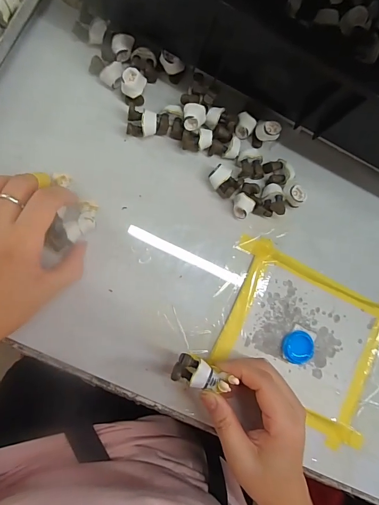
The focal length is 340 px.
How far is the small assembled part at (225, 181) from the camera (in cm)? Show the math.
Opposite edges: (212, 170), (235, 192)
Physical span: about 2.9 cm
Apparent span = sqrt((235 - 212)^2 + (192 - 170)^2) = 32 px
Distance from the camera = focal length * physical span / apparent span = 340 * 2.9 / 32 = 30.8 cm
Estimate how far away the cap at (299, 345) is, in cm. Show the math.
Opposite edges: (297, 329), (297, 365)
Physical span: about 3.3 cm
Apparent span = 365 - 329 = 36 px
Distance from the camera = focal length * physical span / apparent span = 340 * 3.3 / 36 = 31.2 cm
